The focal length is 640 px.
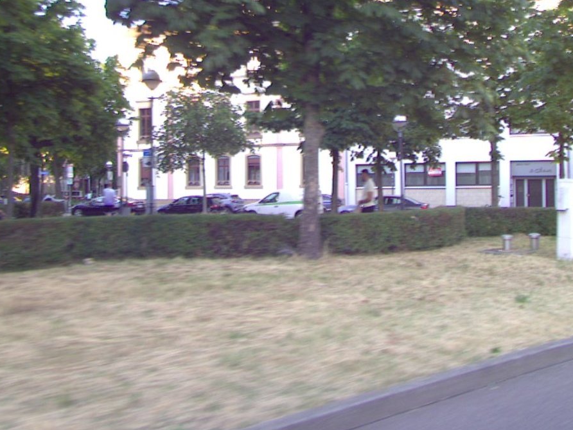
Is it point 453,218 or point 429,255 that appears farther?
point 453,218

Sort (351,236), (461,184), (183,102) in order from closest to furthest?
(351,236) < (183,102) < (461,184)

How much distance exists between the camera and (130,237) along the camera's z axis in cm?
1168

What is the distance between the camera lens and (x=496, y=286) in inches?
326

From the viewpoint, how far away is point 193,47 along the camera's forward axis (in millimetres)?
9850

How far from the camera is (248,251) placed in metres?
12.0

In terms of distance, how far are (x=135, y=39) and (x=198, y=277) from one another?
378 cm

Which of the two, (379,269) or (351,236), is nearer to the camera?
(379,269)

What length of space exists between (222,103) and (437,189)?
50.4 ft

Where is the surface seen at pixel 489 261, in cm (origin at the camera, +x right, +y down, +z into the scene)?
(322, 70, 1030)

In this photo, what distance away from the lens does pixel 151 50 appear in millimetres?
9731

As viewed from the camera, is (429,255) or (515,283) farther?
(429,255)

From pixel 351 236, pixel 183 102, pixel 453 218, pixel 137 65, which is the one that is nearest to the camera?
pixel 137 65

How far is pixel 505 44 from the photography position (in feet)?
35.2

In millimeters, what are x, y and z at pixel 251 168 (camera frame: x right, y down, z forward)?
(-2546, -3254, 45419)

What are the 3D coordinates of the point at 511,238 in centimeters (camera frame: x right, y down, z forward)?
(493, 48, 1426)

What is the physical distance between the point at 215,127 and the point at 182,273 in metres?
22.5

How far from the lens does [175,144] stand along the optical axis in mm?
31750

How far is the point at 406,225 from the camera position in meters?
13.1

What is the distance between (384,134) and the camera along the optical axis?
2563 centimetres

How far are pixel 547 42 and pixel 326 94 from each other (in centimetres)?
571

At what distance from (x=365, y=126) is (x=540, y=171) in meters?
21.6

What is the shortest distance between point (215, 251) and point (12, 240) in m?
3.54
